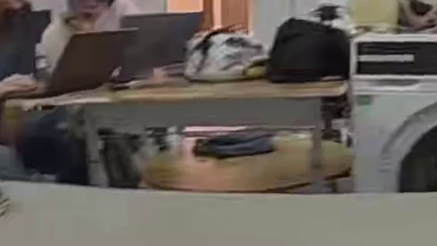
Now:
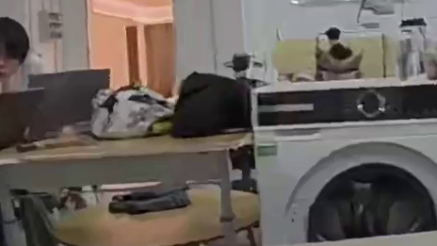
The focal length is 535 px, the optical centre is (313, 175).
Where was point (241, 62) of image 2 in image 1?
[328, 12]
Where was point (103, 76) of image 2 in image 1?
[196, 19]
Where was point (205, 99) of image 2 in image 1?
[302, 45]
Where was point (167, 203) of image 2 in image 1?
[251, 148]
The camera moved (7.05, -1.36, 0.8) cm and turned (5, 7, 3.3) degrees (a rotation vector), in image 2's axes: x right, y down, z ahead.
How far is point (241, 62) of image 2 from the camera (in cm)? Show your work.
In image 1: (328, 12)
Lens distortion: too large to triangulate
Estimated depth ≈ 265.5 cm
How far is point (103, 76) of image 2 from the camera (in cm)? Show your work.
In image 1: (196, 19)
Lens distortion: too large to triangulate
Estimated depth ≈ 170.2 cm
